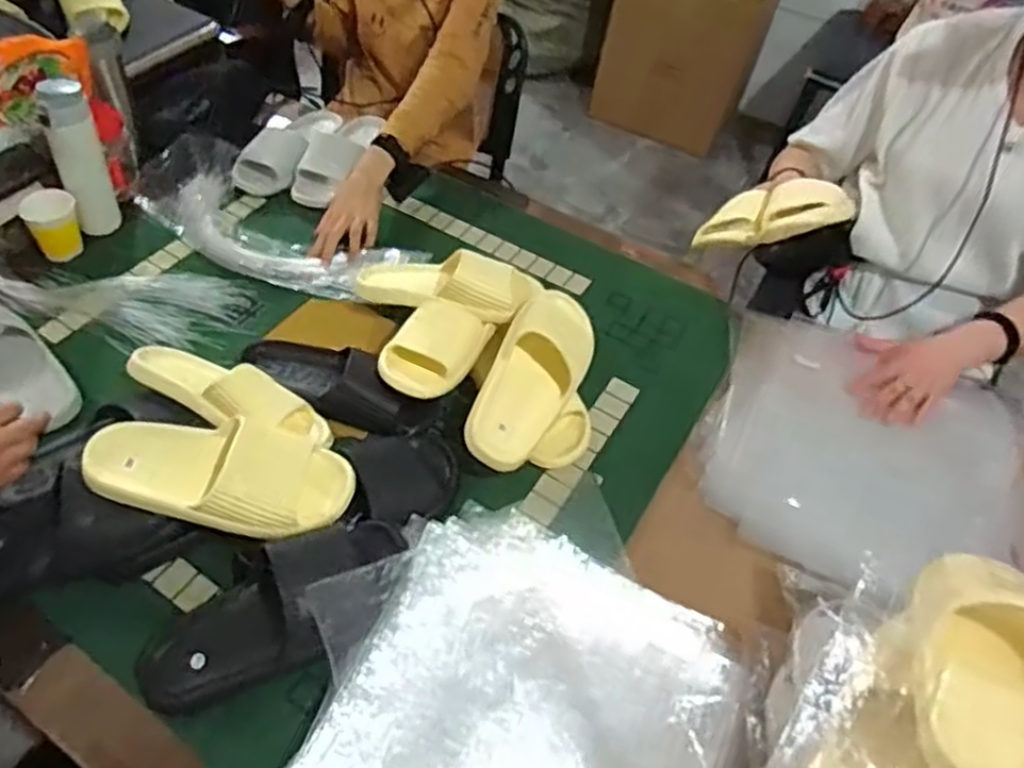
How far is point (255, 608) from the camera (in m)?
0.701
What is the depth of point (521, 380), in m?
0.866
